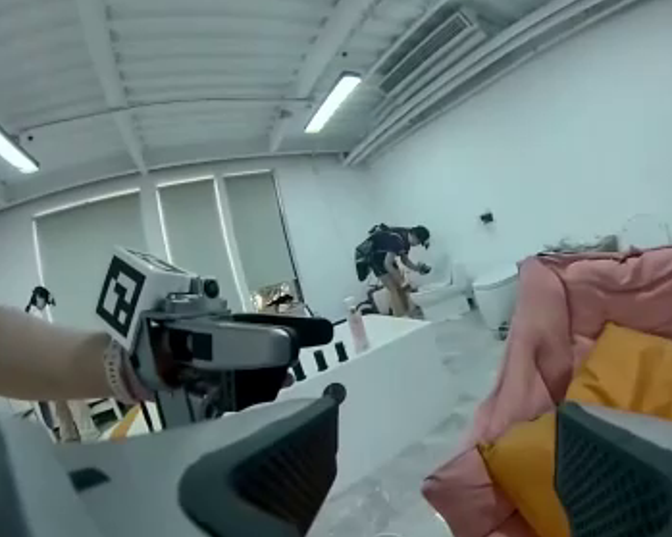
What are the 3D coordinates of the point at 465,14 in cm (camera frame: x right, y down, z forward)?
(83.8, -202.7, 168.4)

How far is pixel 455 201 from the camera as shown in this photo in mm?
3204

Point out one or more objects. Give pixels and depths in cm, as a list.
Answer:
- pillow (653, 374): 31.3 cm

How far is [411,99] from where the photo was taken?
2.881 m

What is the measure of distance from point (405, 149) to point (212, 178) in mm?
2703

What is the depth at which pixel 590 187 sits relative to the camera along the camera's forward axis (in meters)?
1.710

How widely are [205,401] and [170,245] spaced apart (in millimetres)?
4237

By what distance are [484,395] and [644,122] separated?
231.8cm

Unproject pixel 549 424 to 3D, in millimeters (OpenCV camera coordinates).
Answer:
(375, 307, 406)

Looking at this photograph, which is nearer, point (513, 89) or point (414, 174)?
point (513, 89)

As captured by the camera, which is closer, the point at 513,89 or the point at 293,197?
the point at 513,89

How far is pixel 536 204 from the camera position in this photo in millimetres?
2229

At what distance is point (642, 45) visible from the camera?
1.003 metres

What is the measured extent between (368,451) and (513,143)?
111.08 inches

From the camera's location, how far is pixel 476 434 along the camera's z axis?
498 mm

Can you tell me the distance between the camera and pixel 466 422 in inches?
50.72

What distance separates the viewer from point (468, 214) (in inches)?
120.00

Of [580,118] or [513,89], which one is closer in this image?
[580,118]
